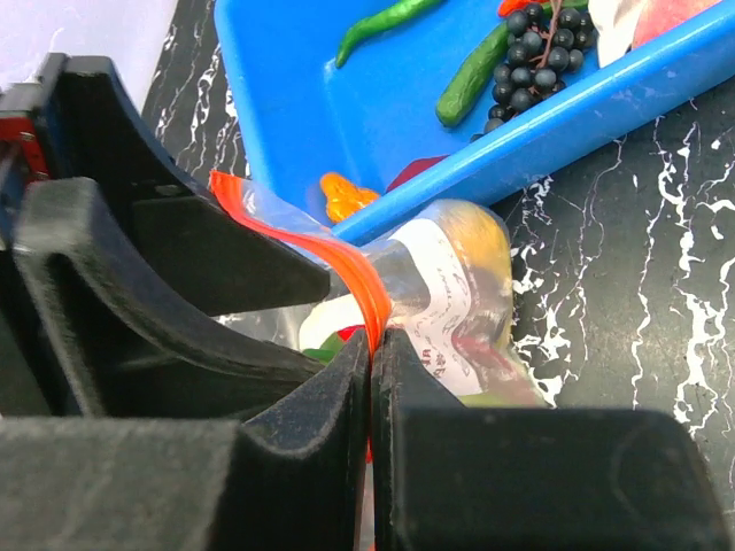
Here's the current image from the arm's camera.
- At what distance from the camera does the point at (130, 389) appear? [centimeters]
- Its depth is about 12.1 cm.
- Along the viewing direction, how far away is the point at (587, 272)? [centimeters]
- Looks like 37.4 cm.
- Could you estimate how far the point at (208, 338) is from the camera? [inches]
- Maybe 4.7 in.
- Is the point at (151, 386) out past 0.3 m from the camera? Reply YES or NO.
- NO.
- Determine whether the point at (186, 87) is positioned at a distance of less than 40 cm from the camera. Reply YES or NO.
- NO.
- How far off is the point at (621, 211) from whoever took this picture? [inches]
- The camera is 14.6 in from the point at (621, 211).
